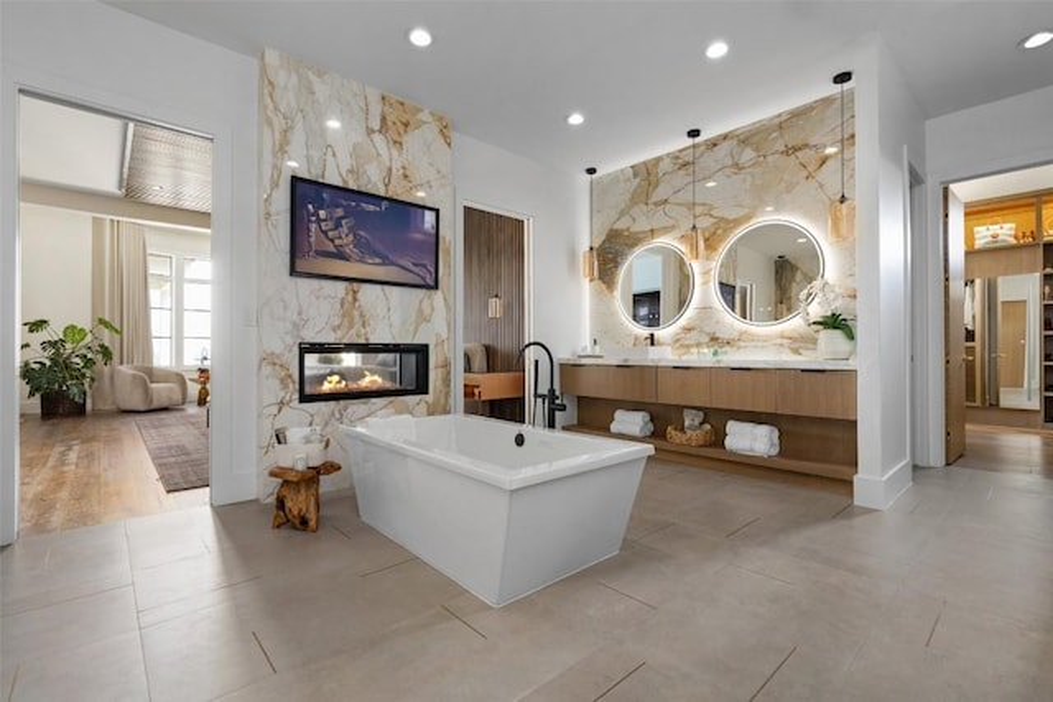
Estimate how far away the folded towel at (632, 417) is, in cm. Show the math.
Edges: (613, 415), (650, 417)
Actual size ~ 36.3 cm
Apparent size = sqrt((650 - 613)**2 + (417 - 415)**2) = 37 px
Focal length ~ 500 px
Distance from the camera = focal length * actual size / apparent size = 500 * 36.3 / 37 = 490.5 cm
